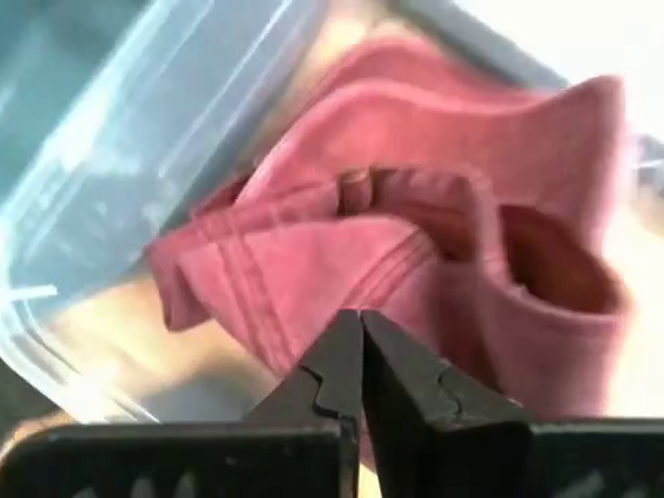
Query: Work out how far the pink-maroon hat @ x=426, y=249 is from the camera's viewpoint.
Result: 18.3 centimeters.
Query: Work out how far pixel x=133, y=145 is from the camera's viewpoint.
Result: 15.1 centimeters.
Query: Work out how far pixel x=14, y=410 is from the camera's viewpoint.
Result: 26.5 centimeters.
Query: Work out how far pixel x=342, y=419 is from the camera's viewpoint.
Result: 5.7 centimeters.
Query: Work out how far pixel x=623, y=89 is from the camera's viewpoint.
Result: 19.6 centimeters.
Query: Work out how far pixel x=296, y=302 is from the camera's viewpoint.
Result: 16.1 centimeters.
